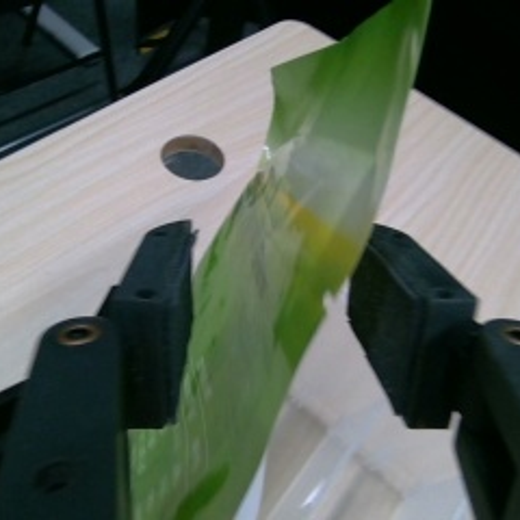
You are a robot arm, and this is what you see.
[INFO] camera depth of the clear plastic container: 25.7 centimetres
